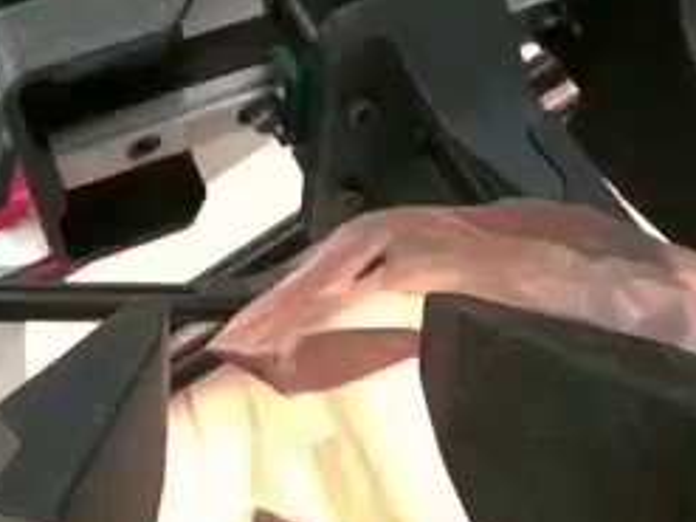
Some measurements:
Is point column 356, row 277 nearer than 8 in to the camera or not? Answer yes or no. yes
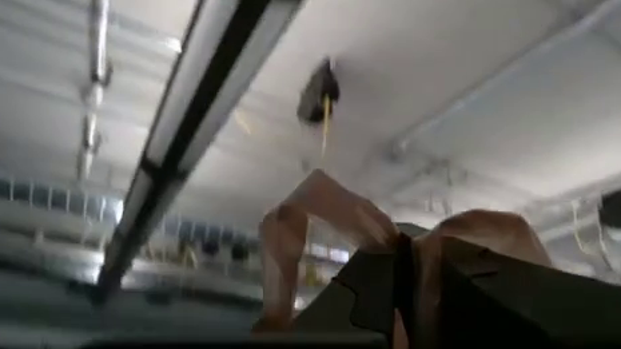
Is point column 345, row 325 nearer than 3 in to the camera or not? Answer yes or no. yes
